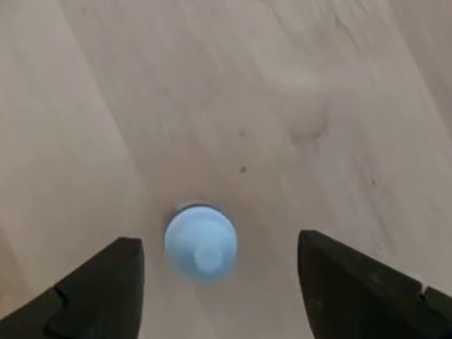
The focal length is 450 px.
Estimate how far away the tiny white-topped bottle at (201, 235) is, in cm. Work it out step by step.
Real span ~ 1.8 cm
Endpoints: (201, 205), (201, 280)
Apparent span = 280 - 205 = 75 px
Depth = focal length * real span / apparent span = 450 * 1.8 / 75 = 10.8 cm
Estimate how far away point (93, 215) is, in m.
0.134
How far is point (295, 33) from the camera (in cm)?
13.6
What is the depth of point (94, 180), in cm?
13.4
